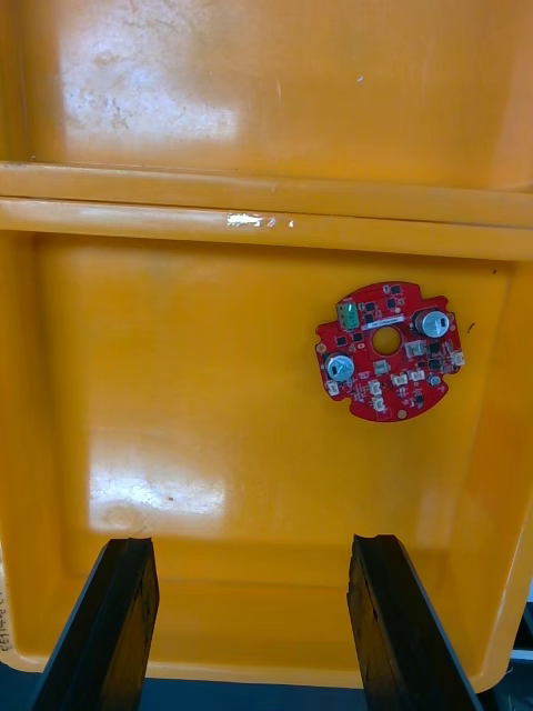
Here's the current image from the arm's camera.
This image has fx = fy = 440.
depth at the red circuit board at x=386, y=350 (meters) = 0.283
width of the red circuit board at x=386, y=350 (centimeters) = 9.1
